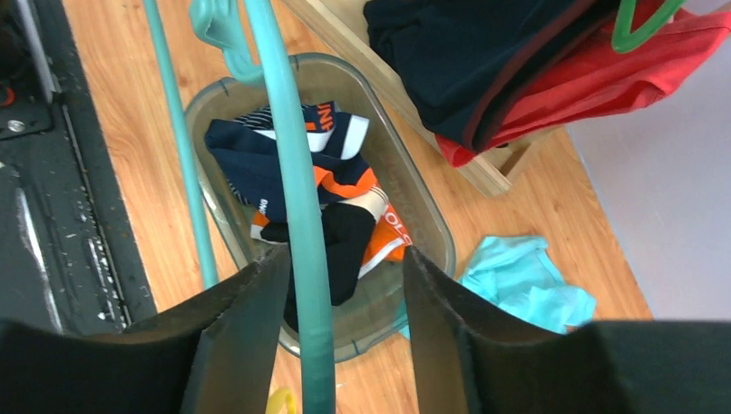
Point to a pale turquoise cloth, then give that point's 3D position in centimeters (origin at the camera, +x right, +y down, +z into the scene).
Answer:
(526,283), at (24.0, 11.4, 58.4)

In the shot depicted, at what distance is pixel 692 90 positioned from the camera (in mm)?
506

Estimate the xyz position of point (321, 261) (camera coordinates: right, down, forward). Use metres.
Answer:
(-0.012, 0.014, 0.104)

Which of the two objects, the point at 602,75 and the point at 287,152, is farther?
the point at 602,75

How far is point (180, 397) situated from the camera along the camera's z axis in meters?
0.061

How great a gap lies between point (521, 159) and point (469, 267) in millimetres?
187

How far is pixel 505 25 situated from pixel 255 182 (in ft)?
1.254

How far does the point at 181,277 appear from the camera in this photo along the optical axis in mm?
489

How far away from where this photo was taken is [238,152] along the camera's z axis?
44.4 cm

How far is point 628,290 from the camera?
2.153 feet

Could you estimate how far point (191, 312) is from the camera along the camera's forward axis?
0.270 feet

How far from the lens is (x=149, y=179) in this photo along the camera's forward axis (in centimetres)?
50.4

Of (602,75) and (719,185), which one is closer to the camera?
(602,75)

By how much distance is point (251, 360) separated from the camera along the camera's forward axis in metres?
0.095

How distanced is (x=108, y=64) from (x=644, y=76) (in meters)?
0.607

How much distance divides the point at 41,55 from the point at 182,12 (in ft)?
0.627

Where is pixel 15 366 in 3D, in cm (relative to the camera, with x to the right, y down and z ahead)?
(-3.2, 1.4, 3.5)

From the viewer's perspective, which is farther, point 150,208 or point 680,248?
point 680,248
